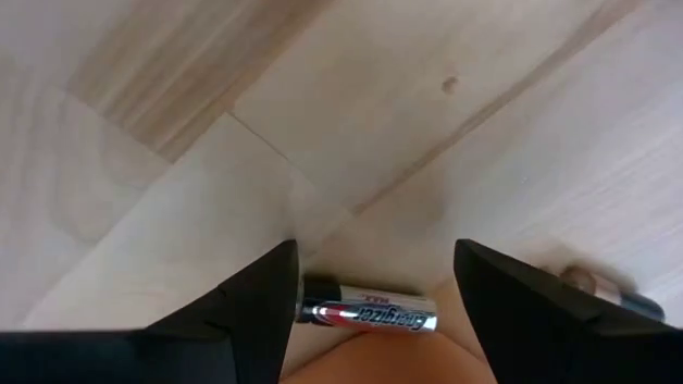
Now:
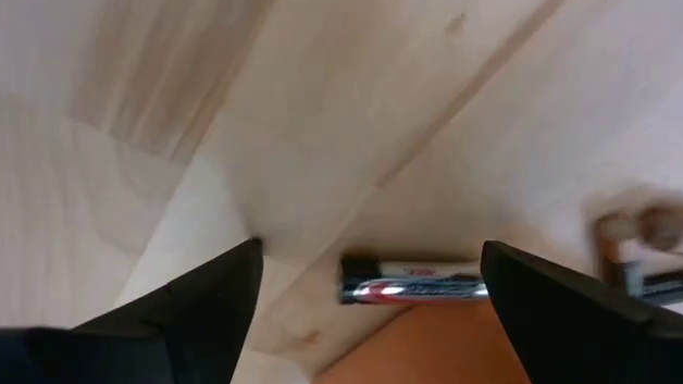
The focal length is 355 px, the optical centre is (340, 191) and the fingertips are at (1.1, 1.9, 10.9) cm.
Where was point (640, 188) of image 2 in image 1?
[568, 248]
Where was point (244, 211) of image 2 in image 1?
[216, 217]
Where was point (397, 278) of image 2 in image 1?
[354, 303]
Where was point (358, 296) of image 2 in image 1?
[314, 318]
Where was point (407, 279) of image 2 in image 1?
[363, 304]
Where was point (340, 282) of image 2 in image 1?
[300, 300]
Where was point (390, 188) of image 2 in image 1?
[365, 216]
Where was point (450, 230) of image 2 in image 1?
[409, 263]
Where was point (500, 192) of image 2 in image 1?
[461, 229]
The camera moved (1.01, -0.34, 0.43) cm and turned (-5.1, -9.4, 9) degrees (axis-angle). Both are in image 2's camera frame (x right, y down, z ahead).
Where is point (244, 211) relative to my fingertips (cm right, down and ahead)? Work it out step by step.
Match in image 1: (216, 217)
Lens distortion: small
Corrected for the turn = (216, 217) rotated by (5.1, 9.4, -9) degrees = (281, 199)
Disparity in x = 281 - 244 = 37 px
Pixels from centre = 281 - 340 = -59 px
Depth = (focal length × move right - pixels from centre × move ahead) / disparity = (355 × 1.01 - (-59) × 0.43) / 37 = (358.55 - (-25.37)) / 37 = 383.92 / 37 = 10.4 cm
Right of the camera = (x - centre x) × depth / focal length = (244 - 340) × 10.4 / 355 = -2.8 cm
Down from the camera = (y - centre y) × depth / focal length = (211 - 191) × 10.4 / 355 = 0.6 cm
Offset = (right, down, depth) - fingertips = (-2.8, 0.6, 10.4) - (1.1, 1.9, 10.9) = (-3.9, -1.3, -0.5) cm
Would the fingertips close on that exact spot? maybe
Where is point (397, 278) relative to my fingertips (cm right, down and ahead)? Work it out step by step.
Match in image 1: (354, 303)
Lens distortion: small
Corrected for the turn = (354, 303) rotated by (5.1, 9.4, -9) degrees = (427, 263)
Disparity in x = 427 - 397 = 30 px
Pixels from centre = 427 - 340 = 87 px
Depth = (focal length × move right - pixels from centre × move ahead) / disparity = (355 × 1.01 - 87 × 0.43) / 30 = (358.55 - 37.41) / 30 = 321.14 / 30 = 10.7 cm
Right of the camera = (x - centre x) × depth / focal length = (397 - 340) × 10.7 / 355 = 1.7 cm
Down from the camera = (y - centre y) × depth / focal length = (278 - 191) × 10.7 / 355 = 2.6 cm
Offset = (right, down, depth) - fingertips = (1.7, 2.6, 10.7) - (1.1, 1.9, 10.9) = (0.6, 0.7, -0.2) cm
Would the fingertips close on that exact spot? yes
